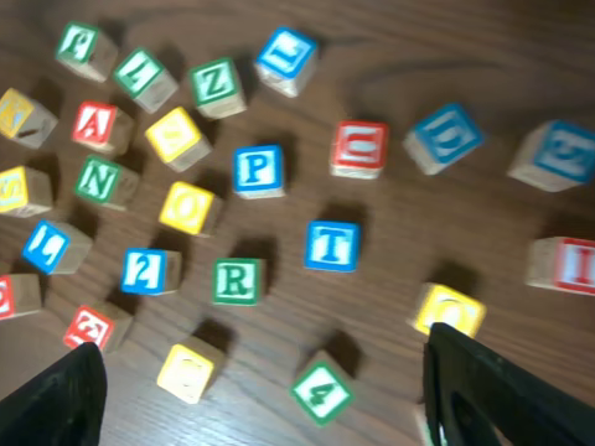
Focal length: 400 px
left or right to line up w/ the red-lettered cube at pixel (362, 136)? Right.
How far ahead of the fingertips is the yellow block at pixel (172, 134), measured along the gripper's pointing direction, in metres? 0.21 metres.
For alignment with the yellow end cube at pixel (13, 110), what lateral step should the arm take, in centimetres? 19 centimetres left.
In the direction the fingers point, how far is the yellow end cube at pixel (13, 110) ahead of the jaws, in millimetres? 244 millimetres.
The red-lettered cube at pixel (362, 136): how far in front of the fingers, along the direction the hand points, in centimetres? 18 centimetres.
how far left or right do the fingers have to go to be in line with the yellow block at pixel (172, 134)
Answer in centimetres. 6 centimetres left.
